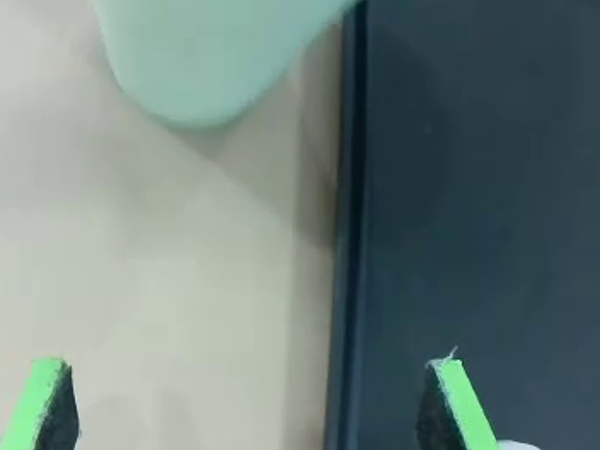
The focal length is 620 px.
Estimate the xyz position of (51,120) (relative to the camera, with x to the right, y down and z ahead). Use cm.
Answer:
(-9.5, -4.1, 22.1)

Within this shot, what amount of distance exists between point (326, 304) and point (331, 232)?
2.9 cm

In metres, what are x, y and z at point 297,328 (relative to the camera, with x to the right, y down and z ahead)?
(-0.001, 0.040, 0.239)

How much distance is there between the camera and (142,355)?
221 millimetres

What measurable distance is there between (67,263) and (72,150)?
43 millimetres

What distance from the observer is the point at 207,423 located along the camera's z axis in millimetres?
225

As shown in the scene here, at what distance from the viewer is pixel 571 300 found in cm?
27.2

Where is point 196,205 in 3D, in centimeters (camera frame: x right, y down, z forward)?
(-3.9, -0.8, 23.3)

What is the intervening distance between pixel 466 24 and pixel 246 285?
157 mm

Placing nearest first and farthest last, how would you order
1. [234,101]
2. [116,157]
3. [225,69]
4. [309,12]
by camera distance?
1. [309,12]
2. [225,69]
3. [234,101]
4. [116,157]

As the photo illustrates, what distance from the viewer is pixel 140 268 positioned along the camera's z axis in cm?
22.5

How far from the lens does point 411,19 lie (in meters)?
0.263

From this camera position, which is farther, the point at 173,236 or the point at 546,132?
the point at 546,132

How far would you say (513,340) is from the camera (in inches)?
10.27

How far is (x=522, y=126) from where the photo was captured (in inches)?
10.77

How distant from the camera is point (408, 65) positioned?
26.0 cm

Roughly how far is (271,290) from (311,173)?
0.049 meters

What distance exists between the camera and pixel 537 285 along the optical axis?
0.267 meters

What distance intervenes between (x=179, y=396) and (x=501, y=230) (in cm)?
15.4

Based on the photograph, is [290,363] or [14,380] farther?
[290,363]

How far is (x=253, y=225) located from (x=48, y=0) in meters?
0.124

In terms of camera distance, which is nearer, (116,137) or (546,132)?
(116,137)

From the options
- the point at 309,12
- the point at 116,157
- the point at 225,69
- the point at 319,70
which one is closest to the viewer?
the point at 309,12
